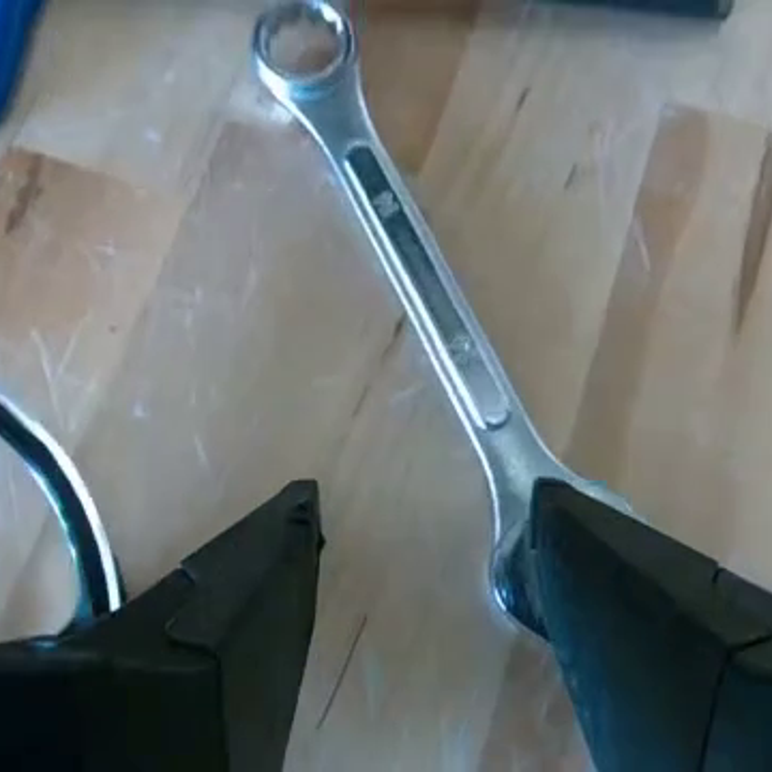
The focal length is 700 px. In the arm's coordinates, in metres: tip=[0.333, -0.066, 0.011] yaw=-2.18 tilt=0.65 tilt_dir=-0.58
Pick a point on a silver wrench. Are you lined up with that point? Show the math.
Silver wrench: at (316, 84)
Going straight down, the gripper lands at: (429, 525)
Error right in the image ≈ -0.022 m
Error up in the image ≈ 0.091 m
Image right, in the arm's axes = (cos(yaw), sin(yaw)) = (cos(-2.18), sin(-2.18)) = (-0.572, -0.820)
Image up, in the arm's axes = (-sin(yaw), cos(yaw)) = (0.820, -0.572)
Move = error right · image right + error up · image up = -0.022 · (-0.572, -0.820) + 0.091 · (0.820, -0.572) = (0.087, -0.034) m
Goal = tip + move = (0.333, -0.066) + (0.087, -0.034) = (0.420, -0.100) m
Distance to move = √(0.087² + (-0.034)²) = 0.093 m
Lined up (within 0.02 m)? 0.093 ≥ 0.02, so no
